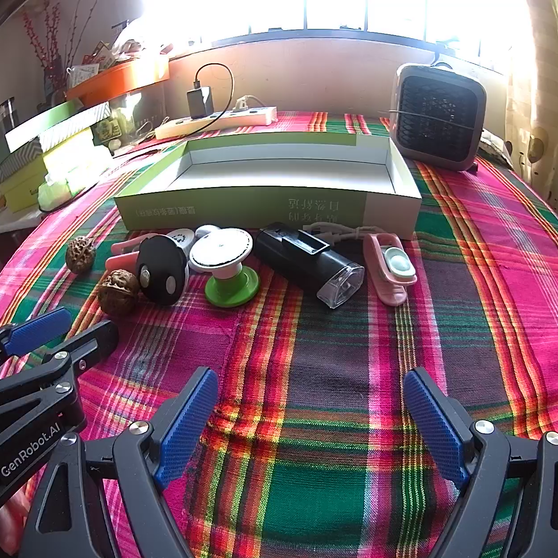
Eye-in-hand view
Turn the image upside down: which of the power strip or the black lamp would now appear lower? the power strip
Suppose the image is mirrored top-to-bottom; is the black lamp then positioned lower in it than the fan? no
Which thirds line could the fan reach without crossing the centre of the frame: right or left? right
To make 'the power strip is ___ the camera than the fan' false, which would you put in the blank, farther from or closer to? closer to
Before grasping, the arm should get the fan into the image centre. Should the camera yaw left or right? right
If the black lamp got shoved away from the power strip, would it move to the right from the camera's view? yes
